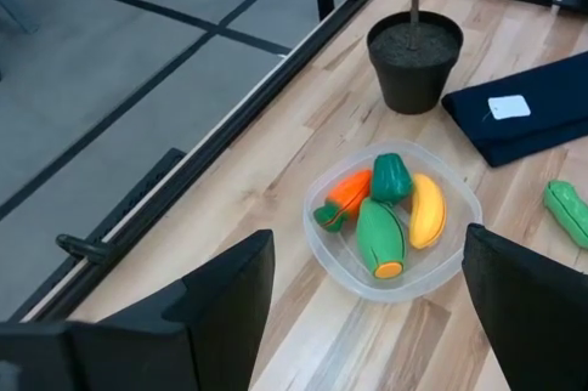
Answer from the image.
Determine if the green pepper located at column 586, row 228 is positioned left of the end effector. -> no
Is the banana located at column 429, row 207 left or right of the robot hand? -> right
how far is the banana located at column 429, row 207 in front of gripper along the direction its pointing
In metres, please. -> 0.295 metres
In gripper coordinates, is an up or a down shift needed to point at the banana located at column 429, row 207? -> down
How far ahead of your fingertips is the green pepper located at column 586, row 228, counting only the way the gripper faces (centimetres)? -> 26.6 centimetres
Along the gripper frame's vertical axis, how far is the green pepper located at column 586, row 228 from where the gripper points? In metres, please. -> down 0.134 metres
